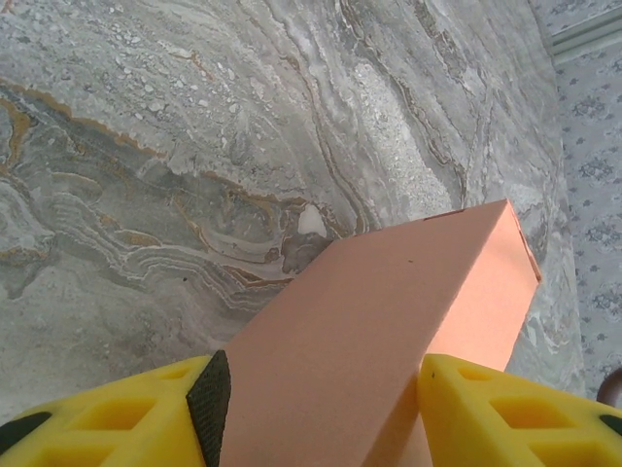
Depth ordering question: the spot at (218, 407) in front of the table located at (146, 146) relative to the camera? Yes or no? Yes.
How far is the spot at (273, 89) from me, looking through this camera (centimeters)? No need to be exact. Measured from the camera, the spot at (273, 89) is 20 cm away.
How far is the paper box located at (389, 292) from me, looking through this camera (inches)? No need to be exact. The paper box located at (389, 292) lies at roughly 5 in from the camera.
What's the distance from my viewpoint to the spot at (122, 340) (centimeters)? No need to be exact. The z-distance from the camera to the spot at (122, 340) is 14 cm.
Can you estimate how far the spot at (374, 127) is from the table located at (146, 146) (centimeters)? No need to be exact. The distance separating the table located at (146, 146) and the spot at (374, 127) is roughly 16 cm.
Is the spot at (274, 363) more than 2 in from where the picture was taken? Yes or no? Yes.
